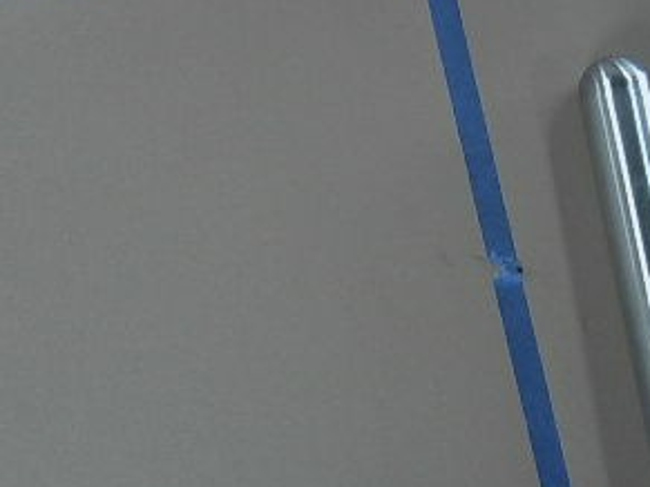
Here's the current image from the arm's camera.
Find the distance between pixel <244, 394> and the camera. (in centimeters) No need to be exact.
37 cm

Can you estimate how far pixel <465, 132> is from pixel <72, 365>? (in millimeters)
158 mm

